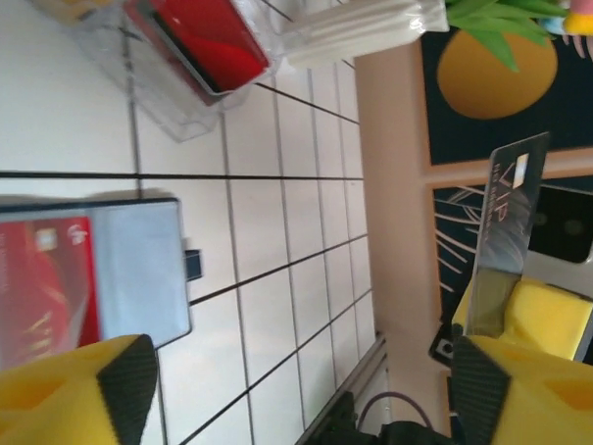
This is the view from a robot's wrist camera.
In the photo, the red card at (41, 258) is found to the left of the gripper.
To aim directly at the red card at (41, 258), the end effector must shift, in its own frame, down.
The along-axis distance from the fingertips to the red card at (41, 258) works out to 0.095 metres.
